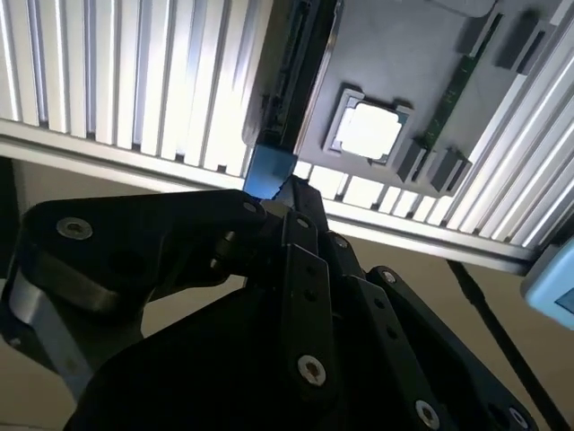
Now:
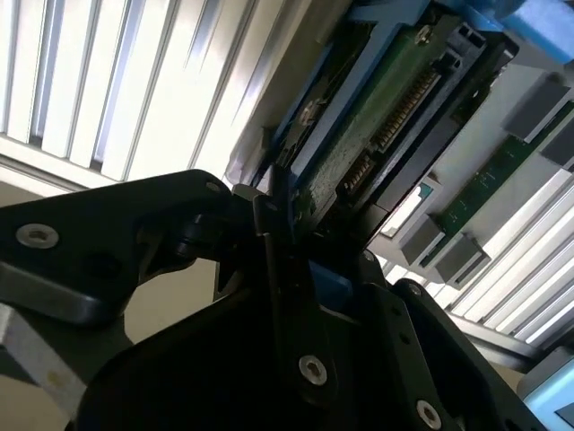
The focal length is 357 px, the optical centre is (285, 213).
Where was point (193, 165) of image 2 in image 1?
[209, 126]
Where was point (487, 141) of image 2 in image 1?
[444, 64]
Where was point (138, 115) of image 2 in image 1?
[161, 91]
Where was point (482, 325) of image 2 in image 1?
[478, 235]
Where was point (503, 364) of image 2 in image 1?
[504, 270]
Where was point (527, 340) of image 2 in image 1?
[523, 244]
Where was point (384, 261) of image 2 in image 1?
[380, 187]
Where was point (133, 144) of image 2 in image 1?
[160, 116]
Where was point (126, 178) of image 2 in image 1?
[159, 145]
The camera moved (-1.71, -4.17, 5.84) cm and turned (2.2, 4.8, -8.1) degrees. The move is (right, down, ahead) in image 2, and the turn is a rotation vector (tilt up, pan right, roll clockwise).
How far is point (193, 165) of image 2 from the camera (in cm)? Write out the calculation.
Same point in image 1: (209, 126)
Lens distortion: small
With the camera's turn undone = (209, 126) rotated by (-2.2, -4.8, 8.1) degrees = (190, 127)
Shift in y = 127 - 165 = -38 px
Pixels from centre = 127 - 213 = -86 px
Depth = (focal length * move down - pixels from centre * move ahead) / shift = (357 * (-4.17) - (-86) * 5.84) / (-38) = (-1488.69 - (-502.24)) / (-38) = -986.45 / (-38) = 26.0 cm
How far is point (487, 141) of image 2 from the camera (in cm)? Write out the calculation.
Same point in image 1: (444, 64)
Lens distortion: small
With the camera's turn undone = (444, 64) rotated by (-2.2, -4.8, 8.1) degrees = (425, 105)
Shift in x = 425 - 487 = -62 px
Pixels from centre = 425 - 285 = 140 px
Depth = (focal length * move right - pixels from centre * move ahead) / shift = (357 * (-1.71) - 140 * 5.84) / (-62) = (-610.47 - 817.6) / (-62) = -1428.07 / (-62) = 23.0 cm
